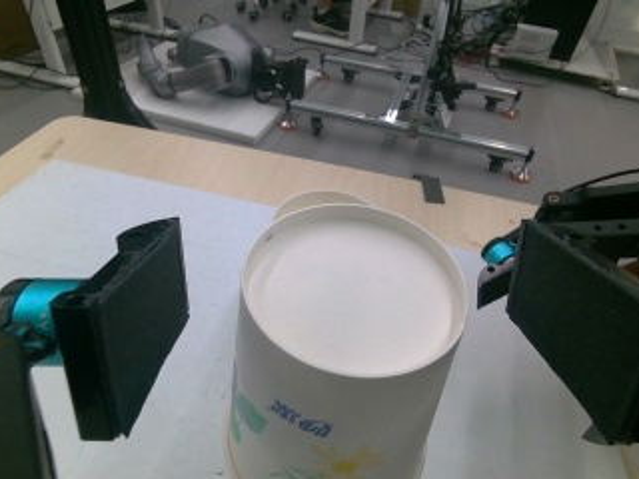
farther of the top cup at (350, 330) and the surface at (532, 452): the surface at (532, 452)
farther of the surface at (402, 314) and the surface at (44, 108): the surface at (44, 108)
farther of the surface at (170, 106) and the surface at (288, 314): the surface at (170, 106)
